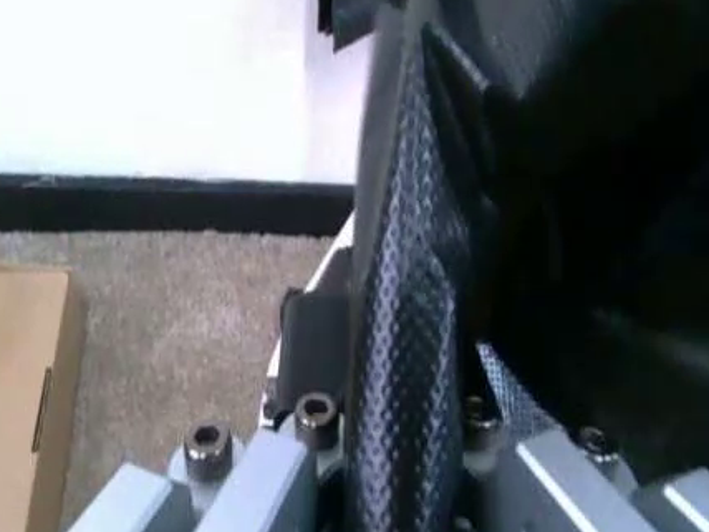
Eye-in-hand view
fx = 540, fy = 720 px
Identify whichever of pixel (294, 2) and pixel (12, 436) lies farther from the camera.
pixel (294, 2)
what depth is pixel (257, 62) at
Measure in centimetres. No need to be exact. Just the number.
42
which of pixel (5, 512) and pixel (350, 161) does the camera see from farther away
pixel (350, 161)
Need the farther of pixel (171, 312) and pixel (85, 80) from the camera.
pixel (171, 312)
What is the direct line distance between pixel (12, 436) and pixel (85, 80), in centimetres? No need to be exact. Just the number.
21
